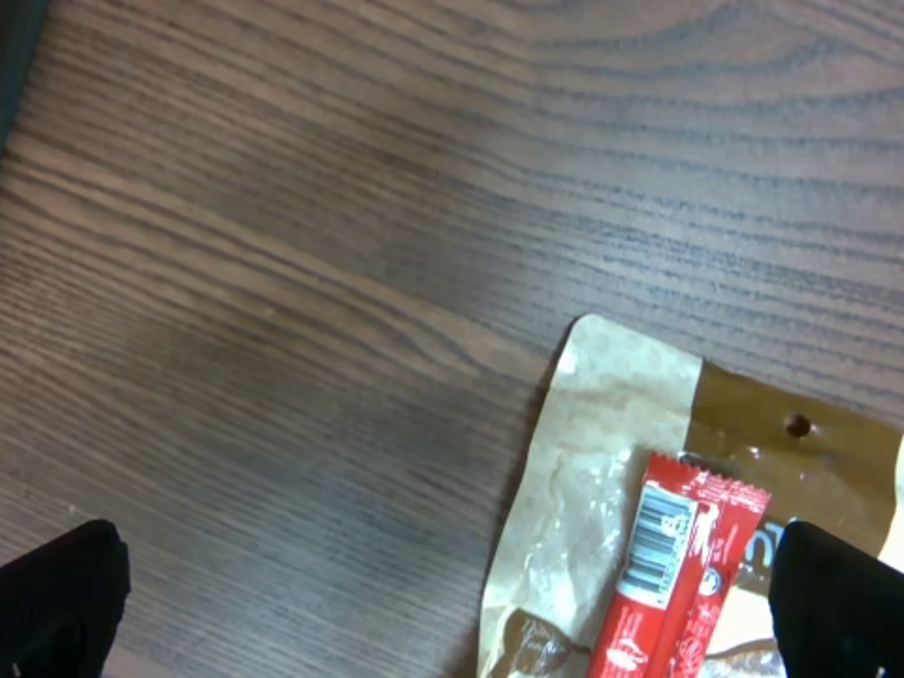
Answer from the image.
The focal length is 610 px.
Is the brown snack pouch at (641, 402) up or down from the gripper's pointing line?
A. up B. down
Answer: B.
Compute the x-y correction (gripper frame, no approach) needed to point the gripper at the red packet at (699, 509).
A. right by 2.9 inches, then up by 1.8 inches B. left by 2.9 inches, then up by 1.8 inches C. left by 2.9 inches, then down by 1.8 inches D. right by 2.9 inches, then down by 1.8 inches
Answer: D.
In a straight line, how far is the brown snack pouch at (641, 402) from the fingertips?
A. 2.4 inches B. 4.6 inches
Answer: B.
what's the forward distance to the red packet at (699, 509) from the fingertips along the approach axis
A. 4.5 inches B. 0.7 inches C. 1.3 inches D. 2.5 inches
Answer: D.
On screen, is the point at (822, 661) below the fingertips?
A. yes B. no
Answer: A.
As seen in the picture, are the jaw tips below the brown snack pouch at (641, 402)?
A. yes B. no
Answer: A.
